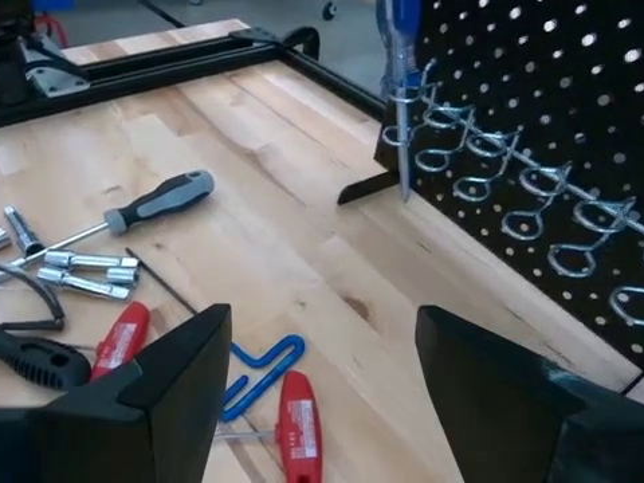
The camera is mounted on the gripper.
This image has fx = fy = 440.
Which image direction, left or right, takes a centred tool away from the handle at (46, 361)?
right
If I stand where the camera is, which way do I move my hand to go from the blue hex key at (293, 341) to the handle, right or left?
left
